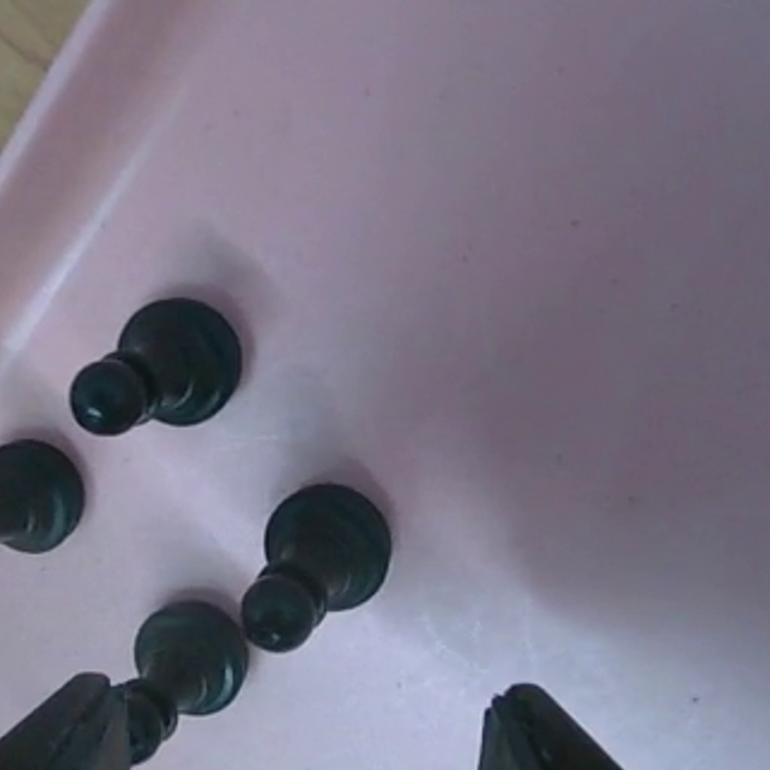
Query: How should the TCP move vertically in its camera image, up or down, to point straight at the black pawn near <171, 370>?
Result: Up
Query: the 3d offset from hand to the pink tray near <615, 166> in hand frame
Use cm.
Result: 3.1 cm to the right, 5.1 cm up, 2.7 cm forward
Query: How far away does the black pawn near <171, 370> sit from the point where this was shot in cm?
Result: Roughly 10.6 cm
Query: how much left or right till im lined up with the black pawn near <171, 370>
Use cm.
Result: 1.6 cm to the left
